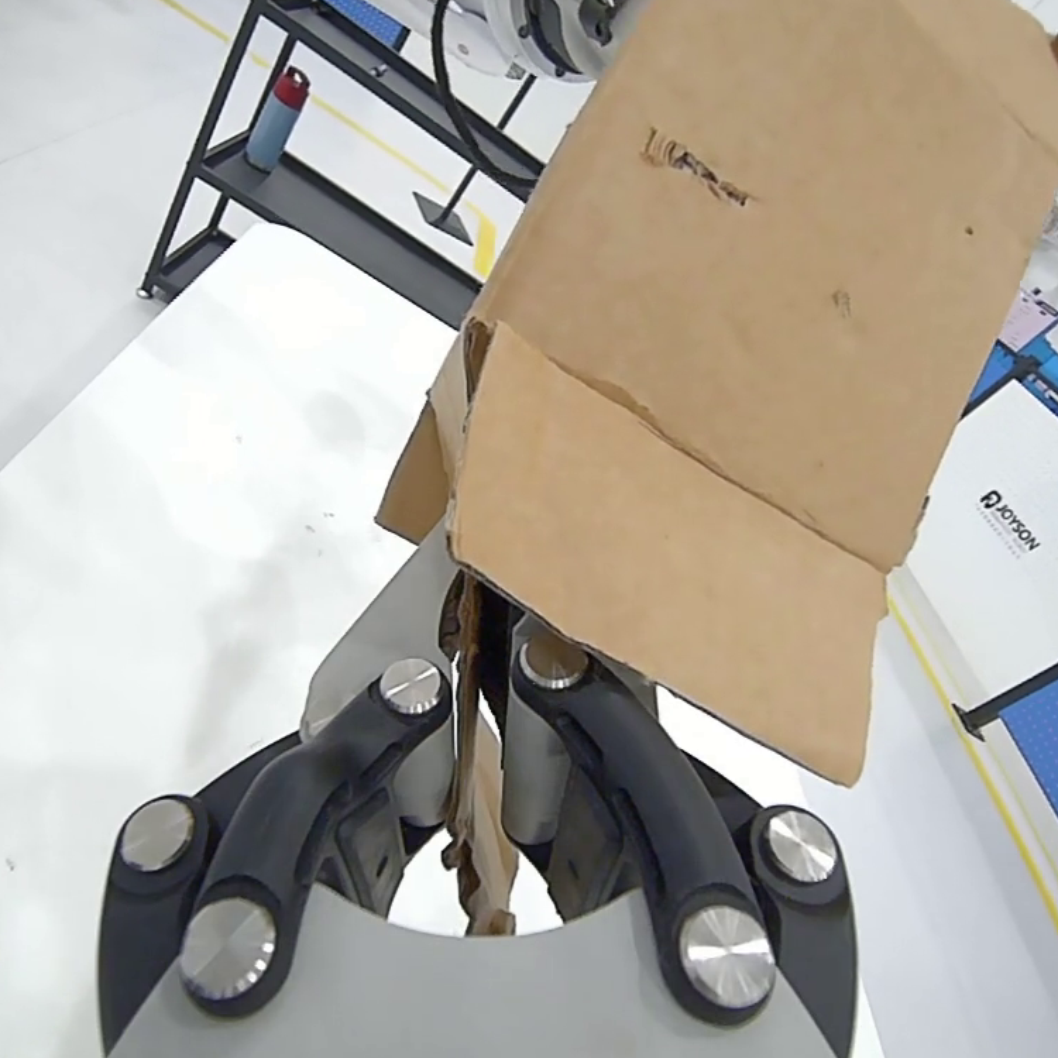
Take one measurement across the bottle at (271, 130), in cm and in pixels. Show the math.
Physical span: about 21.2 cm
Opposite edges: (254, 167), (301, 72)
Apparent span = sqrt((301 - 254)^2 + (167 - 72)^2) = 106 px
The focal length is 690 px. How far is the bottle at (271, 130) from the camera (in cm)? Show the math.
Depth = focal length * physical span / apparent span = 690 * 21.2 / 106 = 138.0 cm
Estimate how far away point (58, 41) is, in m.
1.748
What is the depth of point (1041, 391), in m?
3.236
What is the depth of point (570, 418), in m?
0.088
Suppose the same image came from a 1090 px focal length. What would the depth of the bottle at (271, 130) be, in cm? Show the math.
Depth = focal length * physical span / apparent span = 1090 * 21.2 / 106 = 218.0 cm
